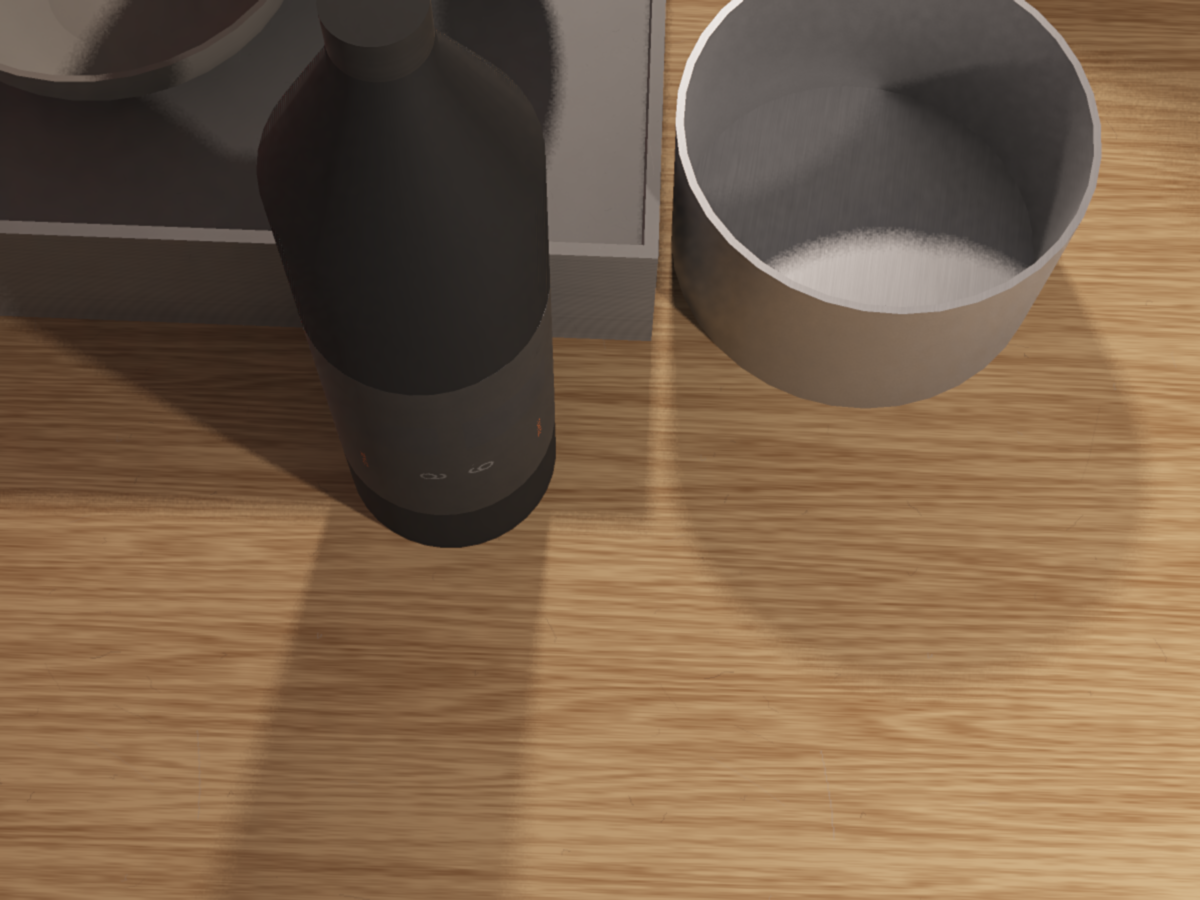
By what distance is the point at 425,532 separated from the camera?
720 millimetres

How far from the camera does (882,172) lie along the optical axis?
0.801 metres

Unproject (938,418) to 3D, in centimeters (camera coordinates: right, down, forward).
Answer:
(14.6, -1.4, 76.0)

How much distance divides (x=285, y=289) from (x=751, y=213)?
210 mm

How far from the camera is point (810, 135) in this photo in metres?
0.809

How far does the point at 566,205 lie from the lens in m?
0.795

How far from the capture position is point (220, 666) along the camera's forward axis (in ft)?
2.344

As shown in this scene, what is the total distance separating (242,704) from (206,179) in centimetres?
24.4

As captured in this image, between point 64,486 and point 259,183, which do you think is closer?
point 259,183

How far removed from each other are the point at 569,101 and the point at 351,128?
0.340 m

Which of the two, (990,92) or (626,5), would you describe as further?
(626,5)

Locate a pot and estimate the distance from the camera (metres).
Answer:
(876,188), 0.798 metres

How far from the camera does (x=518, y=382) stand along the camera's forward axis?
617mm

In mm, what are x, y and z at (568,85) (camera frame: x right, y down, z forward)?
(-15, -169, 819)

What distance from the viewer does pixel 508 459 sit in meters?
0.669

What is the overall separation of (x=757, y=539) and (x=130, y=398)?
0.904 ft

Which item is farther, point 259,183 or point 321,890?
point 321,890

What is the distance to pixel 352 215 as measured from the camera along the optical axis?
50.6 centimetres
